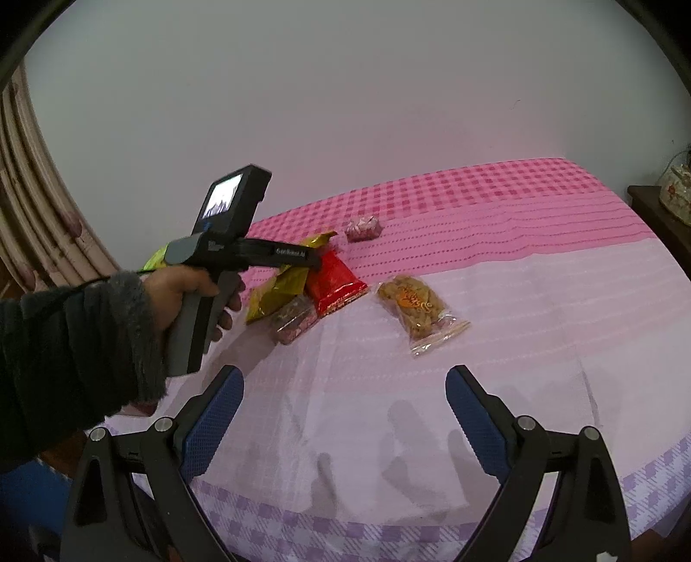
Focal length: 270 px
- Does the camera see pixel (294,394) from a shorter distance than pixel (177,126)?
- yes
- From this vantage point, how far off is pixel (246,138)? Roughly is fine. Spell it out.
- eighteen inches
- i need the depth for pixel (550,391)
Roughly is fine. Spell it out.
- six inches
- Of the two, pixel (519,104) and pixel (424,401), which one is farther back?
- pixel (519,104)
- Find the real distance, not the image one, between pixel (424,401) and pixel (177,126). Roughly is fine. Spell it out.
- twenty-seven inches
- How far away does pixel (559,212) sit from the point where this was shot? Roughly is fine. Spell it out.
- ten inches
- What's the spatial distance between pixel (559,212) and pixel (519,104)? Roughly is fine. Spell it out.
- ten inches
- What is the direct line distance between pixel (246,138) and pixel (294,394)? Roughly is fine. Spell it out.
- twenty inches
